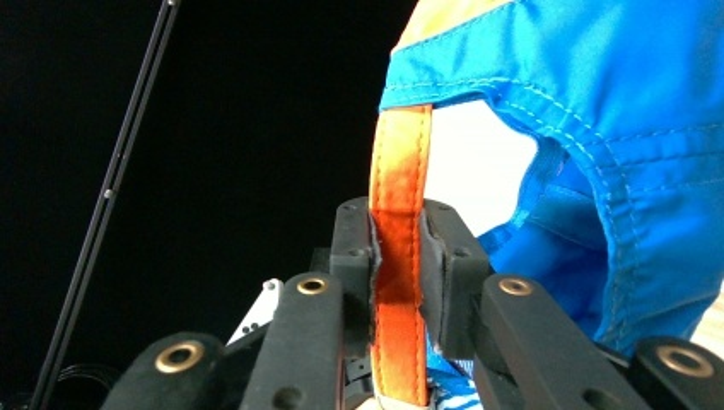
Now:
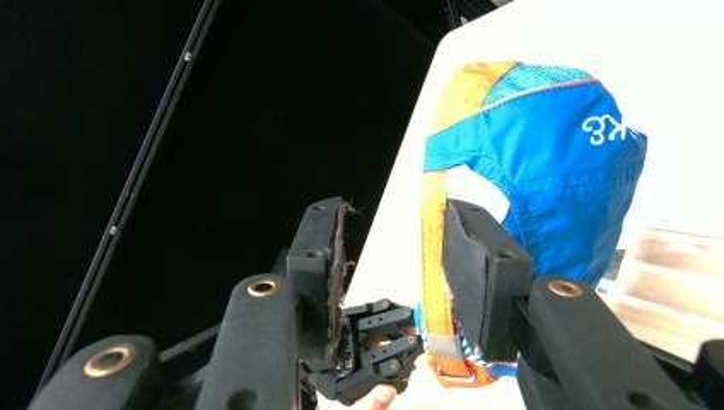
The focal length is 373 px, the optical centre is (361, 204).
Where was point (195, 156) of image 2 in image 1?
[188, 112]
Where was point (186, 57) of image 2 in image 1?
[170, 1]
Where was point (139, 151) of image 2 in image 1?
[127, 108]
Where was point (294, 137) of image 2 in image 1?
[293, 90]
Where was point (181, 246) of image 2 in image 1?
[181, 209]
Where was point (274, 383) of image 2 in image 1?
on the gripper
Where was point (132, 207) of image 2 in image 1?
[125, 169]
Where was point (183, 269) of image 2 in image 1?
[184, 231]
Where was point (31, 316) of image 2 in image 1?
[33, 282]
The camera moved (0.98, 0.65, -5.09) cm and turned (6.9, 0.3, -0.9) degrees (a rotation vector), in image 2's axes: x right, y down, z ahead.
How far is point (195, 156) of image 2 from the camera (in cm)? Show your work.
Same point in image 1: (188, 112)
Lens distortion: small
Corrected for the turn = (188, 112) rotated by (-6.9, -0.3, 0.9) degrees = (191, 156)
Disparity in x = 191 - 195 = -4 px, too small to triangulate
Estimated depth ~ 107.1 cm
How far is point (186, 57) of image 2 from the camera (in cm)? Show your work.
Same point in image 1: (170, 1)
Lens distortion: small
Corrected for the turn = (170, 1) rotated by (-6.9, -0.3, 0.9) degrees = (181, 53)
Disparity in x = 181 - 186 = -5 px, too small to triangulate
Estimated depth ~ 101.4 cm
